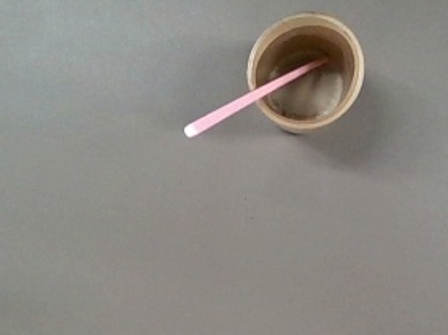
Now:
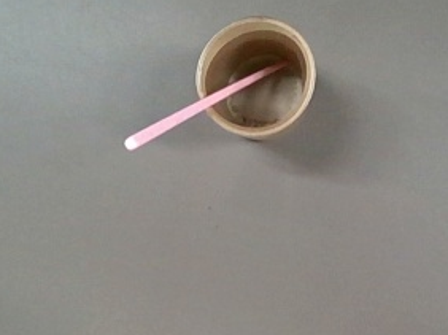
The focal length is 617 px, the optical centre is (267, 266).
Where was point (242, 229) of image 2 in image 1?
[277, 221]
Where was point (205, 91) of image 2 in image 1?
[255, 83]
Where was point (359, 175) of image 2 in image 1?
[394, 171]
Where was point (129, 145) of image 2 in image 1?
[188, 132]
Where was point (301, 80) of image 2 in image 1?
[342, 75]
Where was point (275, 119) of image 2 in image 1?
[315, 114]
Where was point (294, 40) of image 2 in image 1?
[344, 36]
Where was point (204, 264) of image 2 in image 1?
[238, 254]
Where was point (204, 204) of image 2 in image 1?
[240, 195]
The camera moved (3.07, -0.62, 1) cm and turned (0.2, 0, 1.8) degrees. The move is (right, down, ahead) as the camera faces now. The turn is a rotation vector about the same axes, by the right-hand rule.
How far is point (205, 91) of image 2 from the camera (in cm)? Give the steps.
Same point in image 1: (255, 83)
Lens distortion: small
With the camera's turn undone = (255, 83) rotated by (-0.2, 0, -1.8) degrees = (249, 86)
Parallax in x = 249 - 205 = 44 px
Pixels from centre = 249 - 267 = -18 px
Depth = (focal length * move right - pixels from centre * move ahead) / parallax = (617 * 3.07 - (-18) * 1) / 44 = (1894.19 - (-18)) / 44 = 1912.19 / 44 = 43.5 cm
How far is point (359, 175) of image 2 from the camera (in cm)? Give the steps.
Same point in image 1: (394, 171)
Lens distortion: small
With the camera's turn undone = (394, 171) rotated by (-0.2, 0, -1.8) degrees = (391, 169)
Parallax in x = 391 - 359 = 32 px
Pixels from centre = 391 - 267 = 124 px
Depth = (focal length * move right - pixels from centre * move ahead) / parallax = (617 * 3.07 - 124 * 1) / 32 = (1894.19 - 124) / 32 = 1770.19 / 32 = 55.3 cm
